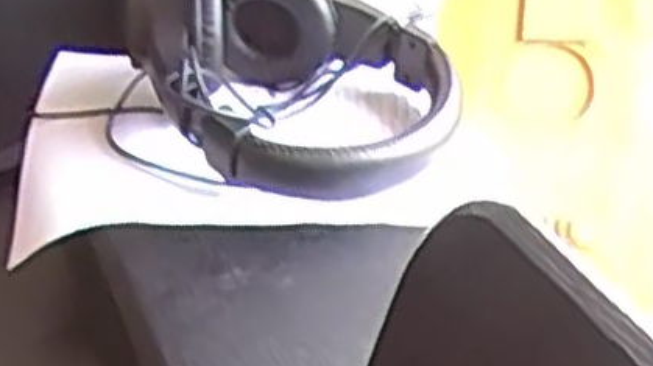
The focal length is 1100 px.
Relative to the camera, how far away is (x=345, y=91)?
0.683 m

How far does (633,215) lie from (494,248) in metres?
0.414

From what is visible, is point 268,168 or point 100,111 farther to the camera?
point 100,111

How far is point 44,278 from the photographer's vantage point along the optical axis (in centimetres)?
58.6

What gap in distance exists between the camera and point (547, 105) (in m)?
0.692

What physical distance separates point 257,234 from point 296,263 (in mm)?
37

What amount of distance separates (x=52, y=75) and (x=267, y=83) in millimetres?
142

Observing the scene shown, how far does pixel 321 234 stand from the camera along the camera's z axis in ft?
1.834

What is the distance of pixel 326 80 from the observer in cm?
68.0

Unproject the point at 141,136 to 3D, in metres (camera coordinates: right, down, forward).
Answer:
(-0.108, -0.027, 0.652)

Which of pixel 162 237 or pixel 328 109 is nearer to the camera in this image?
pixel 162 237

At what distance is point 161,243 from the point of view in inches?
21.53

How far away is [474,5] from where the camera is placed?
27.61 inches

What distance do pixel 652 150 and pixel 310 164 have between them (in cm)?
26.1

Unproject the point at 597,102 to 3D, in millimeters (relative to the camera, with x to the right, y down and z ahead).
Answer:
(171, -51, 693)

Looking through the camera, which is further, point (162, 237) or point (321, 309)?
point (162, 237)

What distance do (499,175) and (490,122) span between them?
34mm

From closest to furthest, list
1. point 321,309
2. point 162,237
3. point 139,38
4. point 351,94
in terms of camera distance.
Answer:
point 321,309 < point 162,237 < point 139,38 < point 351,94

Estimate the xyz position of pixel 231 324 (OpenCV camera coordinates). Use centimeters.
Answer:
(-4.2, 6.2, 48.7)

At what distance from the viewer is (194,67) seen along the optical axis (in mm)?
579

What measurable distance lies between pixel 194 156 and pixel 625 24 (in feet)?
0.923

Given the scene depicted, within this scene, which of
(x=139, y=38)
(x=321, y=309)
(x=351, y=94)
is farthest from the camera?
(x=351, y=94)

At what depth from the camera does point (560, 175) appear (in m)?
0.702
